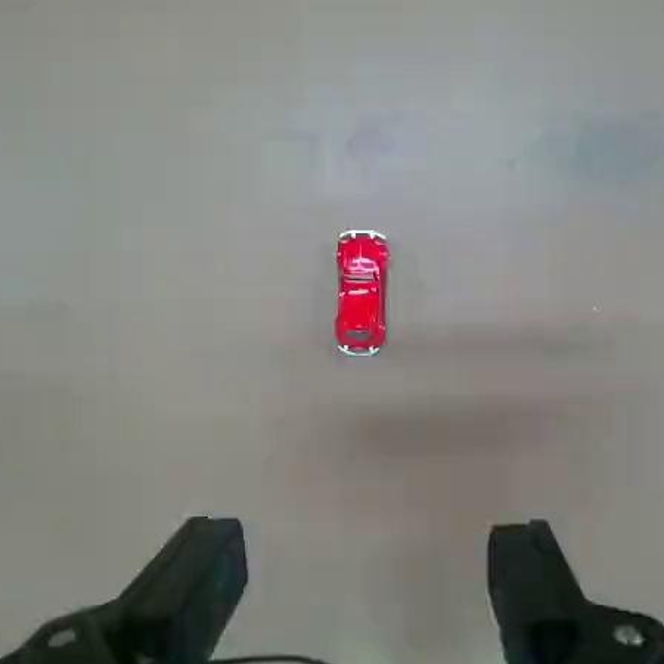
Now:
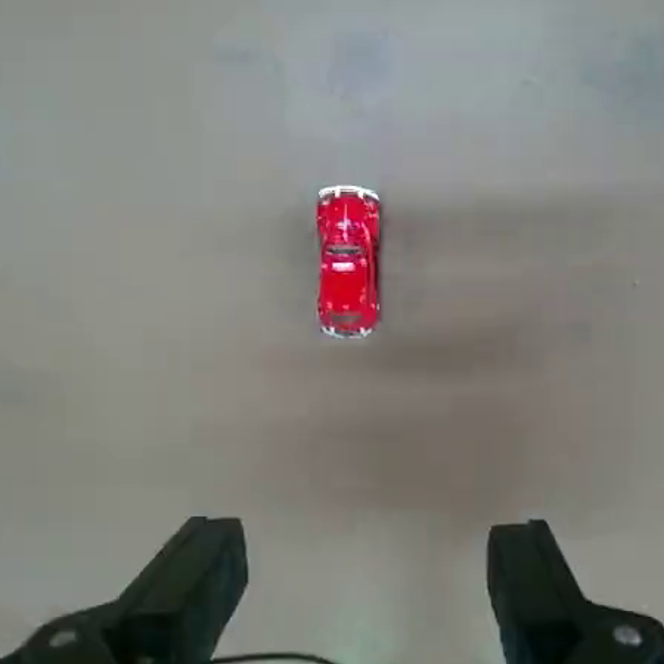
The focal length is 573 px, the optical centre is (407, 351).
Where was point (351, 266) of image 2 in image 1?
[366, 292]
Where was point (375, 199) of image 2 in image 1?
[384, 241]
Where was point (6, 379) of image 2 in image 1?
[66, 392]
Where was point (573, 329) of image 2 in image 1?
[545, 349]
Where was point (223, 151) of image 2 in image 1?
[264, 203]
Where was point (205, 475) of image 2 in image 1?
[230, 480]
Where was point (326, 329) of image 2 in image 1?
[341, 347]
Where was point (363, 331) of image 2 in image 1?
[372, 349]
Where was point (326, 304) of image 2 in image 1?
[343, 324]
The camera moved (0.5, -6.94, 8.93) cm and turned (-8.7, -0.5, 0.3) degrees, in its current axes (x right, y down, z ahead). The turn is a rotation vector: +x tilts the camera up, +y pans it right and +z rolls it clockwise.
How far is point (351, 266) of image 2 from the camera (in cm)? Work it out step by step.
In image 1: (366, 292)
Lens distortion: small
With the camera's turn undone = (366, 292) rotated by (8.7, 0.5, -0.3) degrees = (369, 202)
Disparity in y = 202 - 266 = -64 px
Pixels from centre = 202 - 351 = -149 px
Depth = (focal length * move down - pixels from centre * move ahead) / disparity = (573 * (-6.94) - (-149) * 8.93) / (-64) = (-3976.62 - (-1330.57)) / (-64) = -2646.05 / (-64) = 41.3 cm
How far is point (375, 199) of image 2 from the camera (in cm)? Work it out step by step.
In image 1: (384, 241)
Lens distortion: small
With the camera's turn undone = (384, 241) rotated by (8.7, 0.5, -0.3) degrees = (387, 148)
Disparity in y = 148 - 199 = -51 px
Pixels from centre = 148 - 351 = -203 px
Depth = (focal length * move down - pixels from centre * move ahead) / disparity = (573 * (-6.94) - (-203) * 8.93) / (-51) = (-3976.62 - (-1812.79)) / (-51) = -2163.83 / (-51) = 42.4 cm
